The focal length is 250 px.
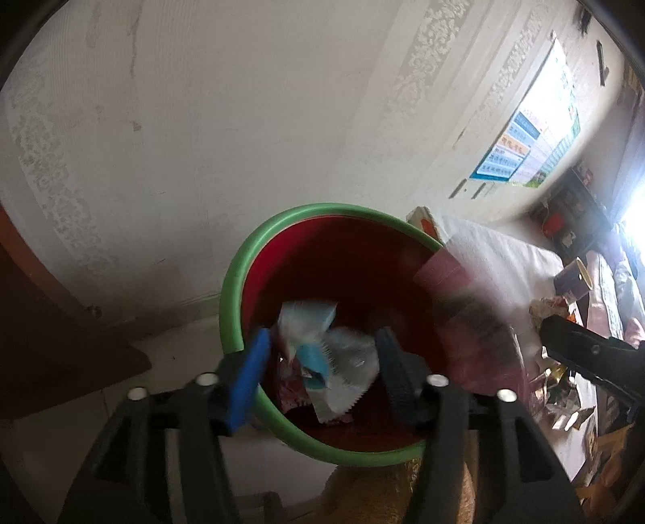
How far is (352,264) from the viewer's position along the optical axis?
0.29 meters

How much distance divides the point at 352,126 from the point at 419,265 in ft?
0.75

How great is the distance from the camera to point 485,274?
0.30 meters

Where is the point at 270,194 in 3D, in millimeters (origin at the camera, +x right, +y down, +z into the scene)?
(-84, -122, 375)

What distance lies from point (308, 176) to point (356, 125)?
0.11m

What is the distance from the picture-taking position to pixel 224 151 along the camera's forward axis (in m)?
0.27

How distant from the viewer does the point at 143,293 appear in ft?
1.32

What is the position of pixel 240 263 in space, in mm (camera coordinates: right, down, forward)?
(-57, -5, 165)

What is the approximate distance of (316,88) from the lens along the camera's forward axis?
0.809ft

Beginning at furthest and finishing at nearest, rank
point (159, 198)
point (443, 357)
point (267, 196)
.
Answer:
point (267, 196) → point (159, 198) → point (443, 357)

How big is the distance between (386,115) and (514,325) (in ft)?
1.21

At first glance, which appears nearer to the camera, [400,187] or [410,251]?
[410,251]

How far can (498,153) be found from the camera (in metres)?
0.56

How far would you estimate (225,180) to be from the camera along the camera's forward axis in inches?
12.22

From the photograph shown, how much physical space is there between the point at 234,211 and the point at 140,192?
0.507ft

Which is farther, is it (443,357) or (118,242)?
(118,242)

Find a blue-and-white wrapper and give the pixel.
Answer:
(342, 359)

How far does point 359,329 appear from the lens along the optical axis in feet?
1.09
